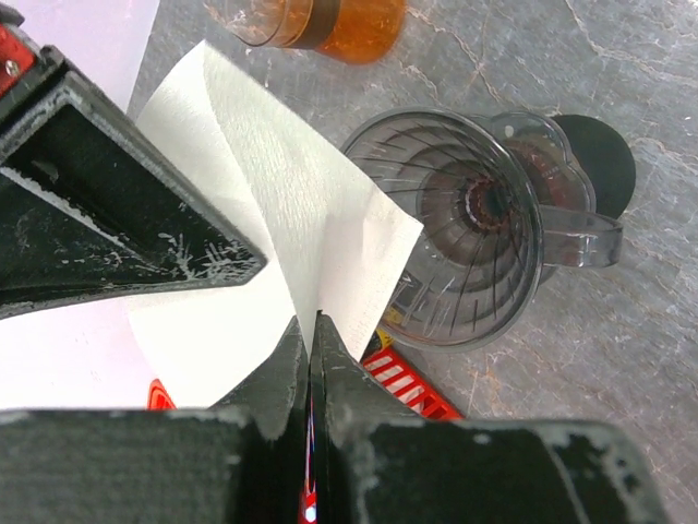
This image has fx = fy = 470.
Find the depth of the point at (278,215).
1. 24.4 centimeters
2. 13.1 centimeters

2

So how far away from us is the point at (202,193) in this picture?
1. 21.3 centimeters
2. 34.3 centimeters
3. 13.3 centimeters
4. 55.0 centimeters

3

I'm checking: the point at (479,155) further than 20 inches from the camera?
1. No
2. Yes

1

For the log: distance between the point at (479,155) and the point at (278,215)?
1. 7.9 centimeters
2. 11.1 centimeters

2

